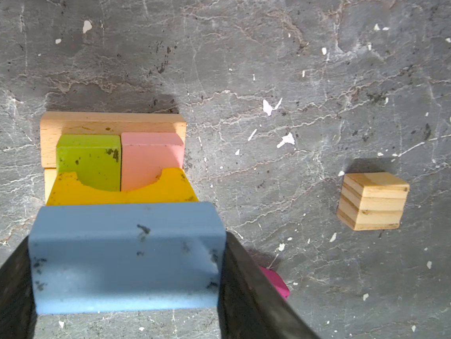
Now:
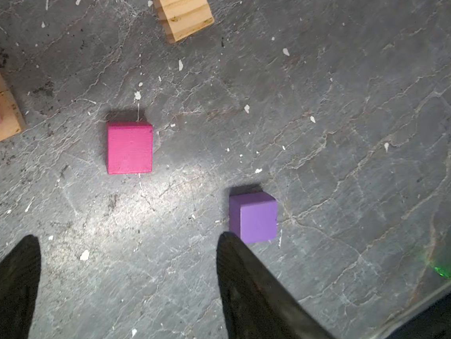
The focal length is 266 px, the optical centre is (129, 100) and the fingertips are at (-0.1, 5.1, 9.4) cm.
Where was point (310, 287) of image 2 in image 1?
out of view
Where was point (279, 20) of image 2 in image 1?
[441, 236]
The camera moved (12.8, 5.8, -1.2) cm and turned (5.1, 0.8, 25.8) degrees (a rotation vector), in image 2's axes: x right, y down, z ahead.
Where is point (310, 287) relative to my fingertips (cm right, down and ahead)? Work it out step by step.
Same point in image 1: out of view, so can't triangulate
Depth by eye ≈ 22.8 cm
Right of the camera ≈ 15.5 cm
Down from the camera ≈ 15.0 cm
From the fingertips = (right, down, depth) − fingertips = (15.5, 15.0, 22.8) − (-0.1, 5.1, 9.4) = (15.6, 9.9, 13.4) cm
Would the fingertips close on that exact spot? no
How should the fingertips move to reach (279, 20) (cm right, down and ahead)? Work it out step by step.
Same point in image 1: (441, 236)
Lens distortion: small
Corrected for the turn = (441, 236) rotated by (-5.1, -0.8, -25.8) degrees = (473, 110)
Shift in x = 473 − 279 = 194 px
Pixels from centre = 473 − 129 = 344 px
Depth = (focal length × move right − pixels from centre × move ahead) ÷ shift = (266 × 12.8 − 344 × (-1.2)) ÷ 194 = (3404.8 − (-412.8)) ÷ 194 = 3817.6 ÷ 194 = 19.7 cm
Right of the camera ≈ 11.1 cm
Down from the camera ≈ -5.5 cm
From the fingertips = (right, down, depth) − fingertips = (11.1, -5.5, 19.7) − (-0.1, 5.1, 9.4) = (11.2, -10.6, 10.3) cm
Would the fingertips close on that exact spot? no
